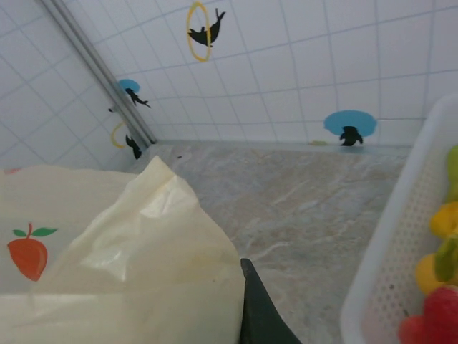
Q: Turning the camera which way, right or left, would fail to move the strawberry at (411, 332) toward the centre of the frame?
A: Left
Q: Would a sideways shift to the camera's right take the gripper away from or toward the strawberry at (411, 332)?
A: Toward
